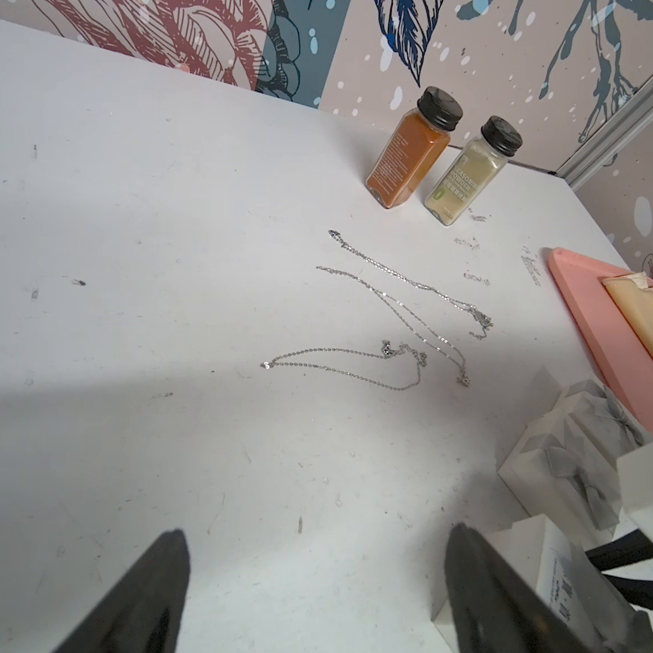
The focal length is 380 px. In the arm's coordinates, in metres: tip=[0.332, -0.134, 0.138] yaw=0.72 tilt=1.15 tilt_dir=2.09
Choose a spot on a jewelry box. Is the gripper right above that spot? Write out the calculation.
Jewelry box: pixel (545, 569)
Spot straight below the gripper: (212, 588)
Gap right in the picture ~ 0.160 m
Gap up in the picture ~ 0.009 m
Picture right, in the arm's axes = (cos(yaw), sin(yaw)) = (cos(0.72), sin(0.72)) = (0.752, 0.659)
Picture up, in the arm's axes = (-sin(yaw), cos(yaw)) = (-0.659, 0.752)
Move = gap right * picture right + gap up * picture up = 0.160 * (0.752, 0.659) + 0.009 * (-0.659, 0.752) = (0.114, 0.112) m
Goal = tip + move = (0.332, -0.134) + (0.114, 0.112) = (0.446, -0.022) m
Length of the move = sqrt(0.114**2 + 0.112**2) = 0.160 m
Lined up (within 0.02 m)? 0.160 >= 0.02, so no
